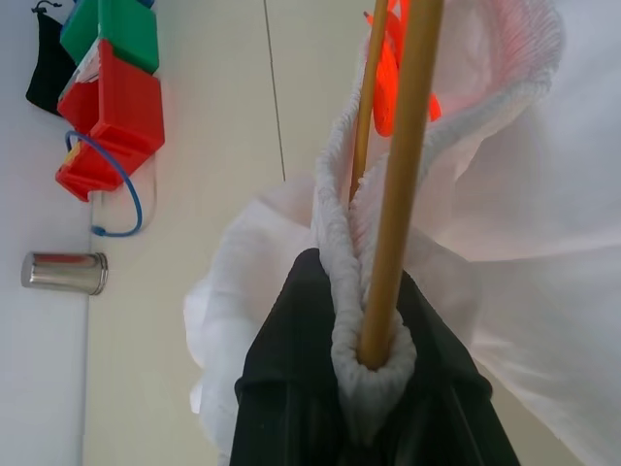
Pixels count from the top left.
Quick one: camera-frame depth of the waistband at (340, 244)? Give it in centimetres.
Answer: The range from the camera to the waistband at (340, 244) is 6.8 cm.
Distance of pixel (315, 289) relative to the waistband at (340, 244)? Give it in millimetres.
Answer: The segment joining the waistband at (340, 244) and pixel (315, 289) has a length of 9 mm.
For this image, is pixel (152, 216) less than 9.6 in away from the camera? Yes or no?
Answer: No
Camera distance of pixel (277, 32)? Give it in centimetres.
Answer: From the lens, pixel (277, 32) is about 35.5 cm away.
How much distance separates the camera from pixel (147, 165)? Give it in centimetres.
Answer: Relative to the camera, pixel (147, 165) sits at a depth of 49.8 cm.
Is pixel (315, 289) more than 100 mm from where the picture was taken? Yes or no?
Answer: No
